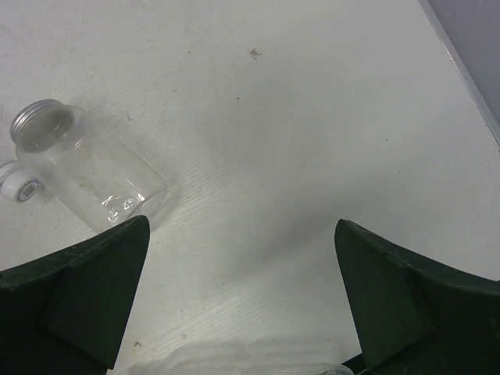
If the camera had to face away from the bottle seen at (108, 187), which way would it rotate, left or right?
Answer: right
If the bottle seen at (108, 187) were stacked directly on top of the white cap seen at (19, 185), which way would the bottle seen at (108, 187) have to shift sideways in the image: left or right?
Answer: left
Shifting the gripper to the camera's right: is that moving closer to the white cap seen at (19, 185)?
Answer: no
